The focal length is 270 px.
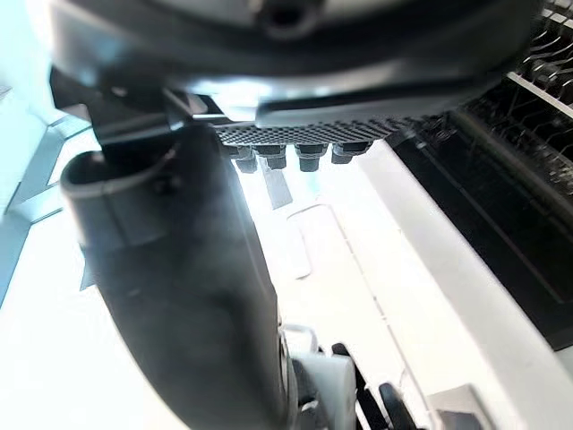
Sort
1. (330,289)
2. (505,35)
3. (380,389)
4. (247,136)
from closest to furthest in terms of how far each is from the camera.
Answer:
(505,35)
(247,136)
(380,389)
(330,289)

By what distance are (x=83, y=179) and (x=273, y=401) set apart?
0.07m

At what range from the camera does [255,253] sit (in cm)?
6.5

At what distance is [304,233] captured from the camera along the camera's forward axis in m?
0.94

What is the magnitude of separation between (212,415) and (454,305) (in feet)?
0.58

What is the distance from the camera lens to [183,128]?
0.05m

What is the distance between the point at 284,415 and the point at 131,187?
81 millimetres

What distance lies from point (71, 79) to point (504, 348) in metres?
0.23

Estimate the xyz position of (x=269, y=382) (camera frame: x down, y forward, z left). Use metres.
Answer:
(0.042, 0.072, 0.005)

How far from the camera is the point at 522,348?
16.0 centimetres

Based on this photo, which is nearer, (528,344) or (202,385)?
(202,385)

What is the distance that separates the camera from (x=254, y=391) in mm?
68

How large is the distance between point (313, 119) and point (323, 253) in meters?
0.83

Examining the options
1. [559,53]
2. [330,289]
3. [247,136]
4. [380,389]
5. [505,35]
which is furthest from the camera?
[330,289]

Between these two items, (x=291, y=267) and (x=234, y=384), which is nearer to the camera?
(x=234, y=384)

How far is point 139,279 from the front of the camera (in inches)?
2.03

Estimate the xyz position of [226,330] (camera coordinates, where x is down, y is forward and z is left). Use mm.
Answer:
(24, 60, 14)

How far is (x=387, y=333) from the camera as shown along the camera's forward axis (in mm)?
696

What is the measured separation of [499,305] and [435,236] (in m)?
0.06

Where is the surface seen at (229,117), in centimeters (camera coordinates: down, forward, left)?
(-2.6, 6.7, 1.5)

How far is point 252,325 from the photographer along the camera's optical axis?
6.5 cm

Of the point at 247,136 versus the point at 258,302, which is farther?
the point at 247,136

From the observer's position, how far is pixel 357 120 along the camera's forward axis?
0.215 feet
